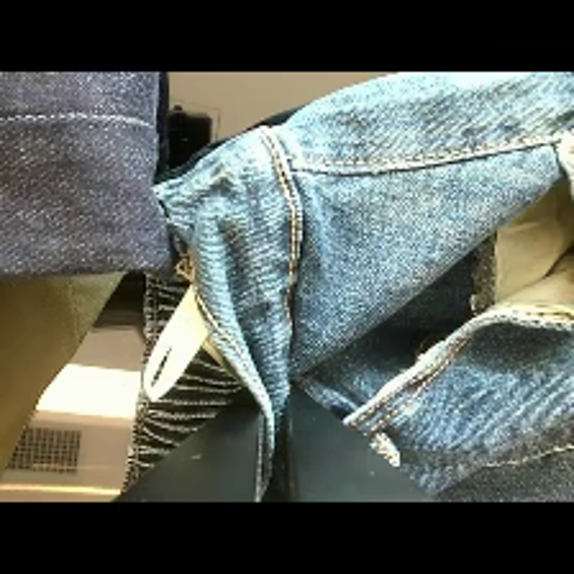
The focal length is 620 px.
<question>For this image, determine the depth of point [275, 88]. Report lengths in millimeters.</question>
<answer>It's about 210mm away.</answer>
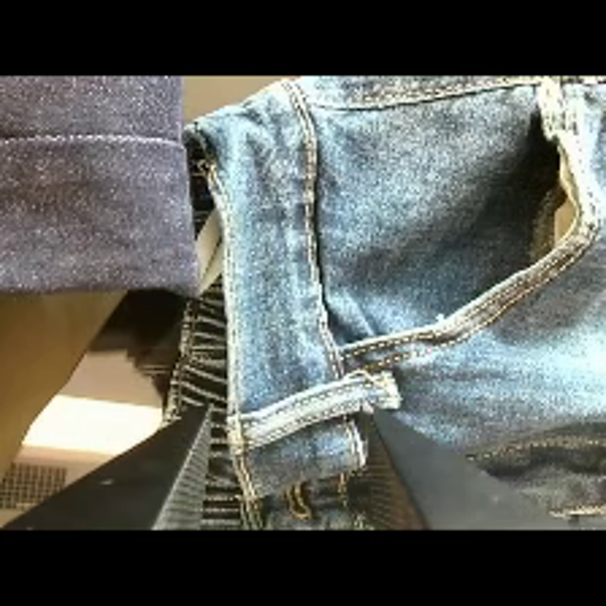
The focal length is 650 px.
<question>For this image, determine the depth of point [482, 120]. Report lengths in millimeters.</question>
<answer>It's about 238mm away.</answer>
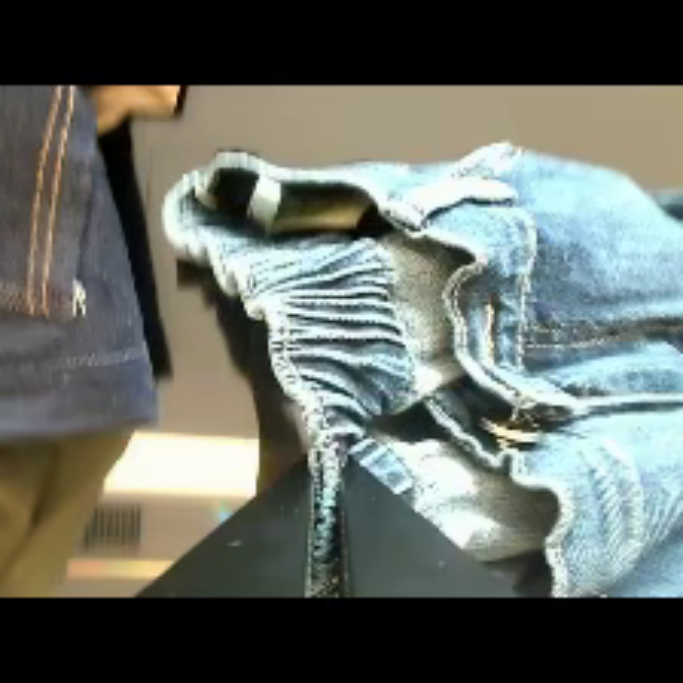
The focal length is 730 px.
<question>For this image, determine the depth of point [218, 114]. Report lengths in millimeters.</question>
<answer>It's about 377mm away.</answer>
